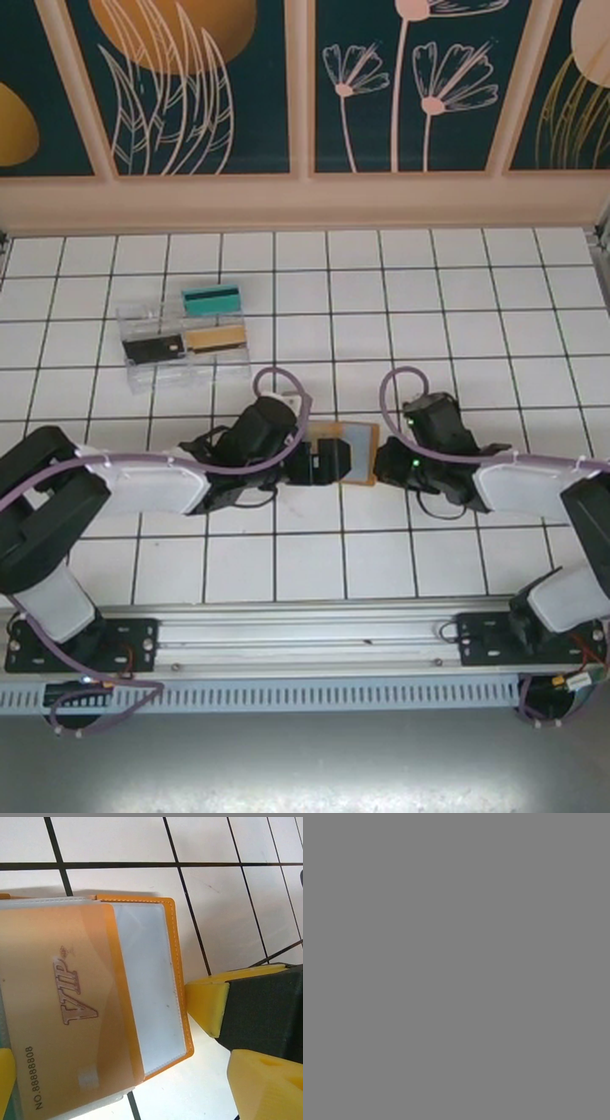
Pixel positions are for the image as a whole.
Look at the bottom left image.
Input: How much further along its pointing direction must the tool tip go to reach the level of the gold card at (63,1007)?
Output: 1.6 cm
